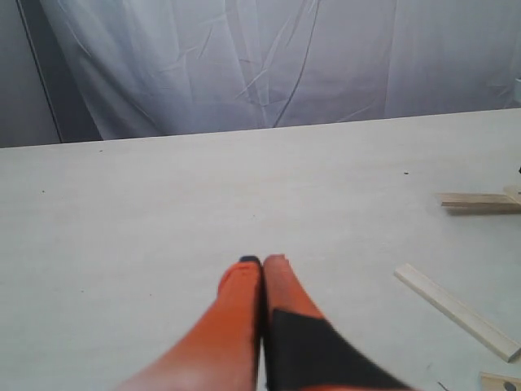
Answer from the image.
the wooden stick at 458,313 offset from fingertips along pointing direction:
17.8 cm
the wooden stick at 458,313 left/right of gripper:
Right
